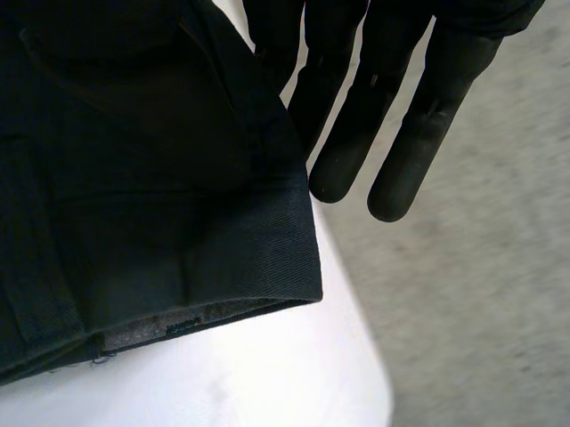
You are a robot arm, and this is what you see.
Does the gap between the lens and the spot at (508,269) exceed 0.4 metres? yes
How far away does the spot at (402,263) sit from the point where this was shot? Estimated at 58.2 centimetres.
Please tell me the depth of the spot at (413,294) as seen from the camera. It's about 57.9 centimetres away.
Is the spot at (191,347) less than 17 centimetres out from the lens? no
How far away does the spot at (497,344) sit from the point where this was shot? Roughly 53.5 centimetres from the viewpoint.
